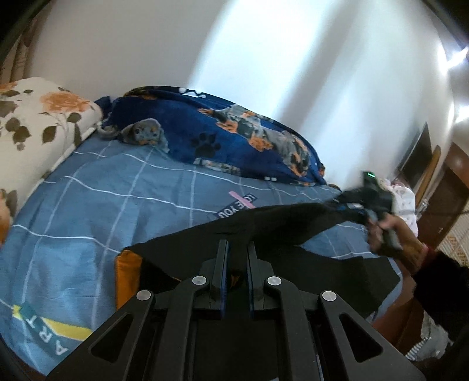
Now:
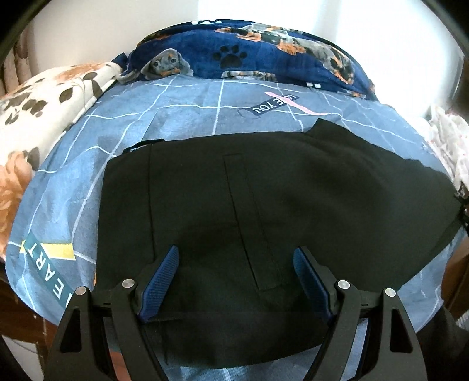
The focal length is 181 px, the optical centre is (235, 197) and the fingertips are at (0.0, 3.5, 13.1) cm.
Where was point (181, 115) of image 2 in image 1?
[161, 214]
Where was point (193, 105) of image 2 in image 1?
[171, 203]
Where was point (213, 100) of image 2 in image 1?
[186, 198]
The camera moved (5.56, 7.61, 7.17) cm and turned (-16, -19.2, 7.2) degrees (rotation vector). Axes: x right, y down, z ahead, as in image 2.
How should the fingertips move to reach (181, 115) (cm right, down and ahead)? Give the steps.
In image 1: (161, 214)
Lens distortion: too large to triangulate
Estimated depth ≈ 24.4 cm
Right of the camera ≈ -8.2 cm
Down from the camera ≈ -12.4 cm
From the fingertips = (right, down, depth) - fingertips = (-8.2, -12.4, 24.4) - (0.0, 3.5, 13.1) = (-8.2, -15.9, 11.3) cm
Between the fingers? no
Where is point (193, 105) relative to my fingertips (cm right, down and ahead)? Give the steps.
In image 1: (171, 203)
Lens distortion: too large to triangulate
Estimated depth ≈ 26.7 cm
Right of the camera ≈ -6.9 cm
Down from the camera ≈ -15.4 cm
From the fingertips = (right, down, depth) - fingertips = (-6.9, -15.4, 26.7) - (0.0, 3.5, 13.1) = (-6.9, -18.9, 13.6) cm
Between the fingers? no
